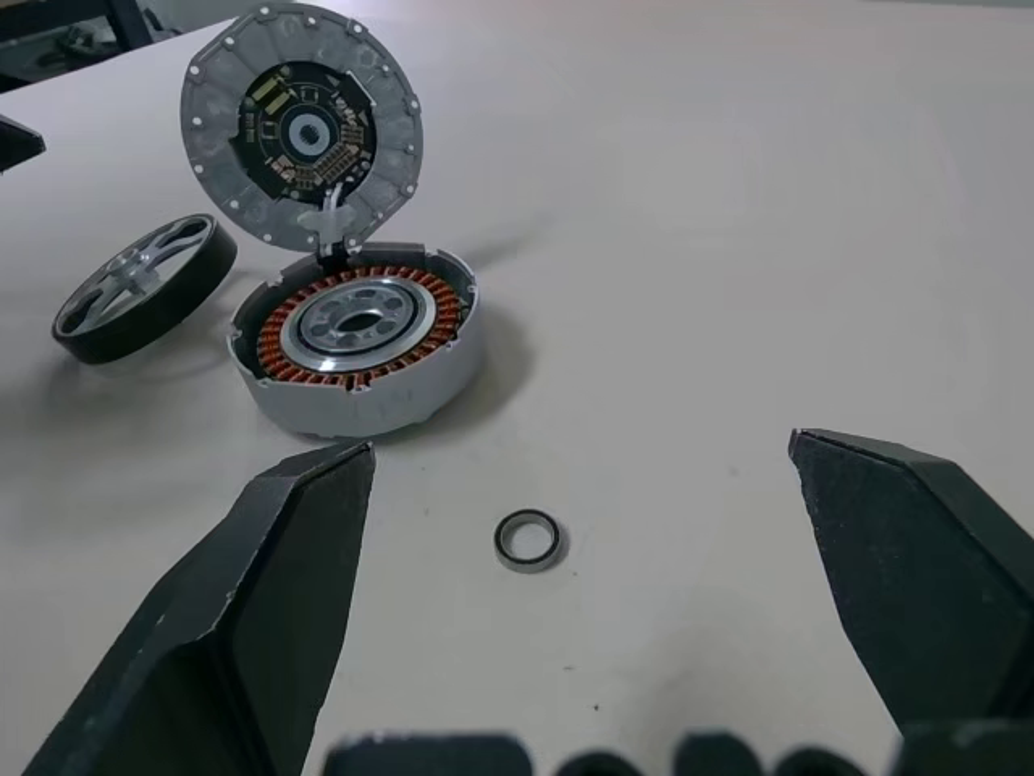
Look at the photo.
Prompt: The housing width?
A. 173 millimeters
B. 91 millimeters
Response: B

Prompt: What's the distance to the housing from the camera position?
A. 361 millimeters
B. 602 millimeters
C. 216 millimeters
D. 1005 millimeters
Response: C

